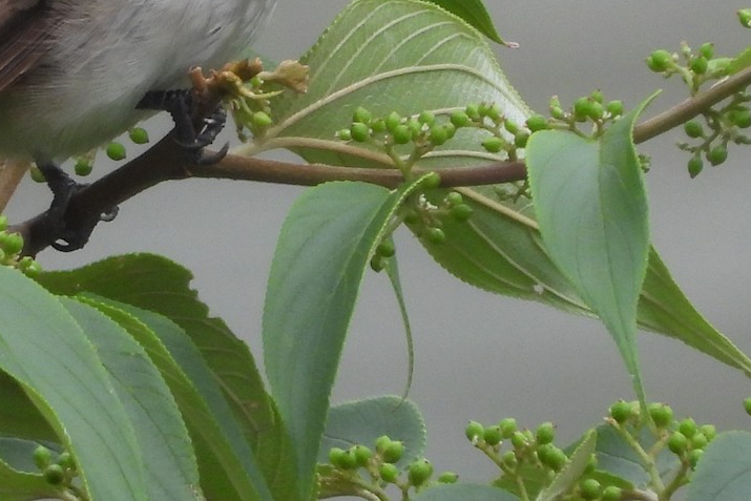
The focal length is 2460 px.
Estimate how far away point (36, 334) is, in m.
0.370
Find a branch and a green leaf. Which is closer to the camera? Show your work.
Branch: pixel (314, 175), depth ≈ 43.7 cm
Green leaf: pixel (595, 223), depth ≈ 38.1 cm
Depths: 38.1 < 43.7
Answer: green leaf
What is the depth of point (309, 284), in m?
0.399
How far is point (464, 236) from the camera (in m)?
0.441
